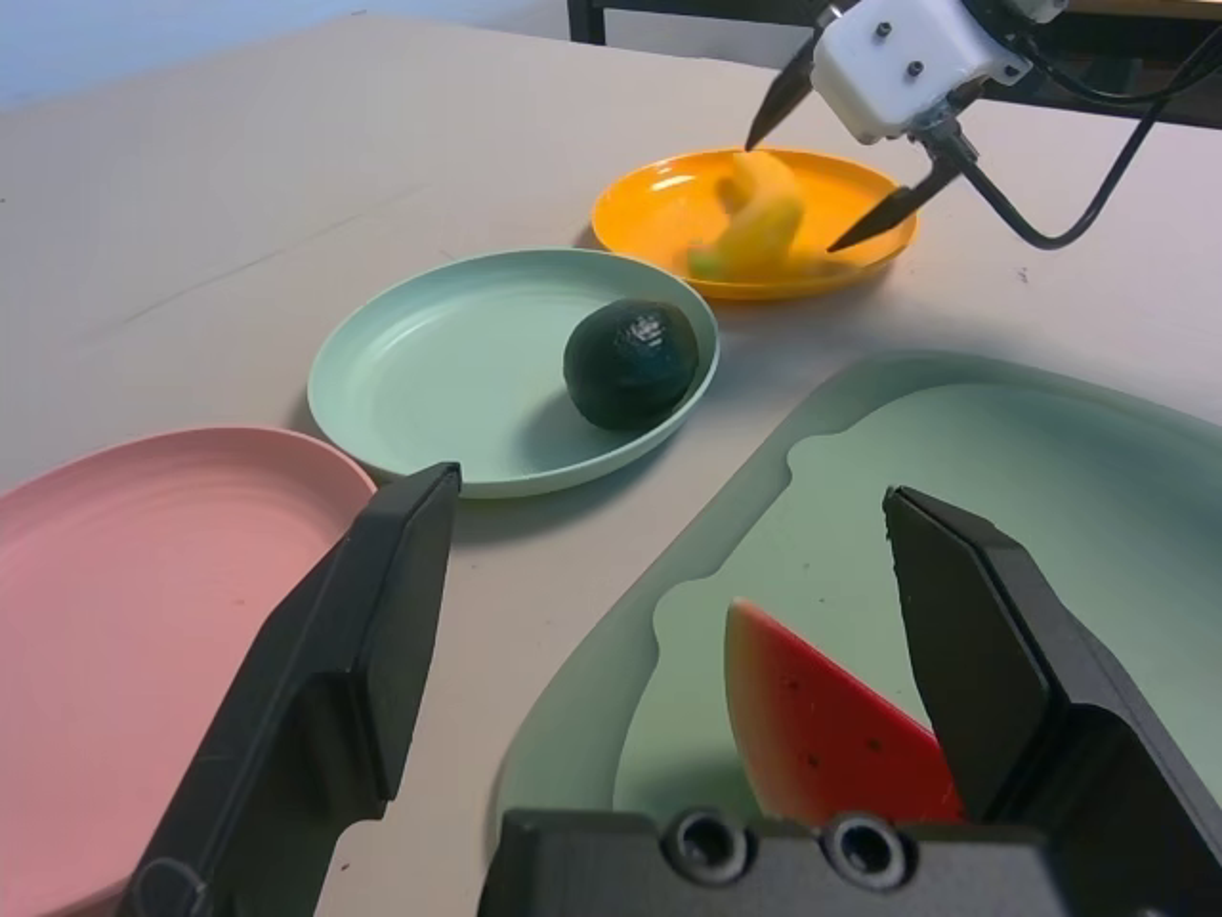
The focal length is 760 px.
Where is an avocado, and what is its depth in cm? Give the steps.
Position in the image: (631, 365)
Edge pixels: (573, 404), (691, 325)
Size in the image = sqrt((691 - 573)^2 + (404 - 325)^2) = 142 px
True size ≈ 6.4 cm
Depth = focal length * true size / size in the image = 760 * 6.4 / 142 = 34.3 cm
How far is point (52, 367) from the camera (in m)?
0.443
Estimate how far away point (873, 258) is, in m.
0.433
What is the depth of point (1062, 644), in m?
0.084
